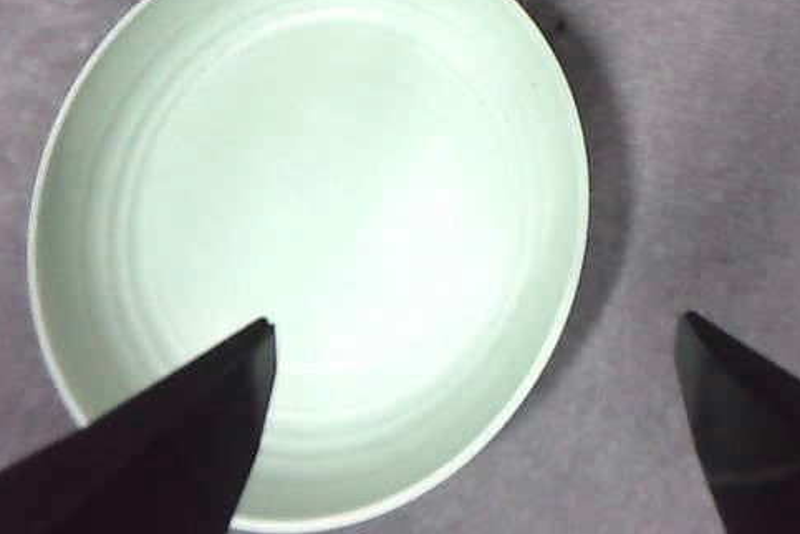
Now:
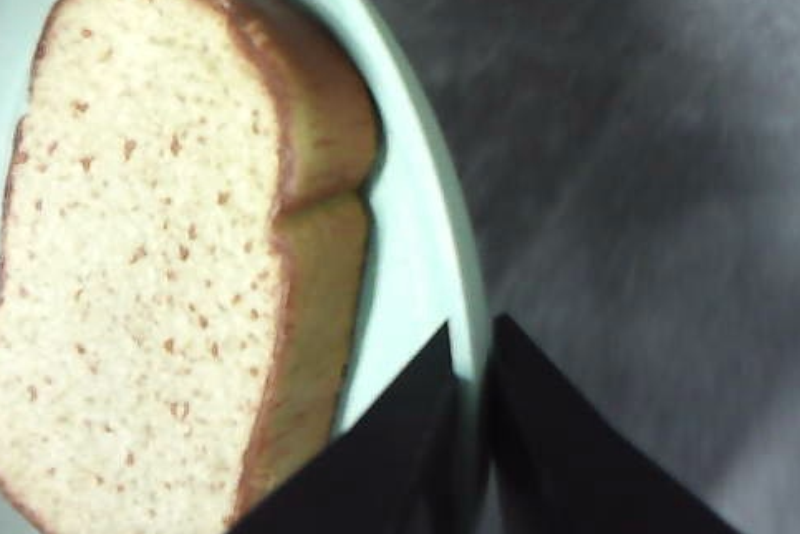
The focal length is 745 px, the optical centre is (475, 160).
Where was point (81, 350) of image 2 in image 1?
out of view
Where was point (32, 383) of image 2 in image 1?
out of view
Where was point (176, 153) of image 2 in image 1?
out of view
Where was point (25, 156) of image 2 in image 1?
out of view
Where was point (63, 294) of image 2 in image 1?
out of view
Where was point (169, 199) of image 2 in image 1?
out of view
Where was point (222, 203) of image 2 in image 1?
out of view
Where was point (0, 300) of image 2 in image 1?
out of view
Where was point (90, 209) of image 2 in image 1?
out of view
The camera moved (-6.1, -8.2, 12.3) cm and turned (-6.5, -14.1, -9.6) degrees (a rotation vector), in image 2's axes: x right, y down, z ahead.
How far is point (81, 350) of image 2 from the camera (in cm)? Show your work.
Same point in image 1: out of view, so can't triangulate
Depth ≈ 15.2 cm
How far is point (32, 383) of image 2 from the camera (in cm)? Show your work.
Same point in image 1: out of view, so can't triangulate
Depth ≈ 15.7 cm
